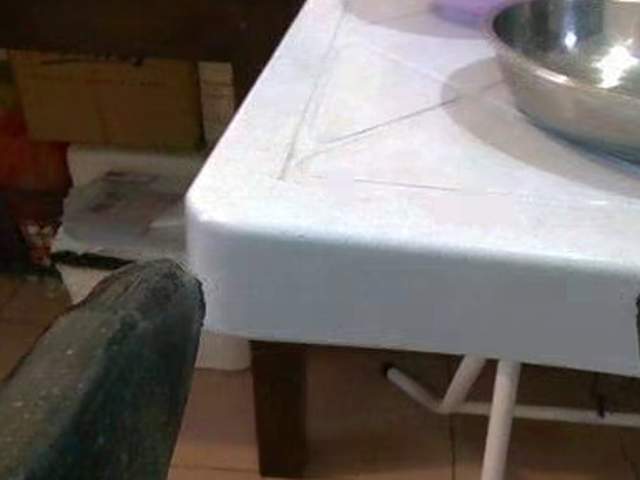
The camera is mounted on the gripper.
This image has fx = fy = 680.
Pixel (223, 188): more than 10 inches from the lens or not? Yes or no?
No.
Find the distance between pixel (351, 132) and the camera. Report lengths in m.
0.257
